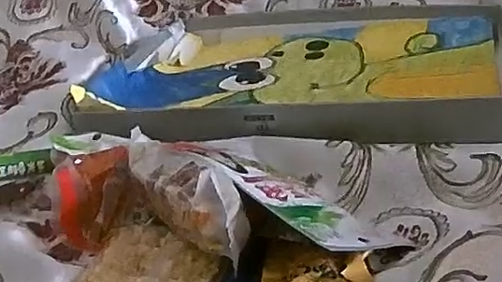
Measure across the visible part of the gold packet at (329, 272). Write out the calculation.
Real span ≈ 5.7 cm
Edges: (260, 278), (370, 270)
Span in pixels = √((370 − 260)² + (278 − 270)²) = 110 px
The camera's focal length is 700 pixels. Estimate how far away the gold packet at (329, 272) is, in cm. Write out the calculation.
Distance from the camera = focal length × real span / span in pixels = 700 × 5.7 / 110 = 36.3 cm
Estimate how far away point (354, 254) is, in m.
0.372
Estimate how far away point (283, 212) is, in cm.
37.1
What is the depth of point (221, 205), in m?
0.362
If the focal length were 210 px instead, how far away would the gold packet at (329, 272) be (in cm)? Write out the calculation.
Distance from the camera = focal length × real span / span in pixels = 210 × 5.7 / 110 = 10.9 cm
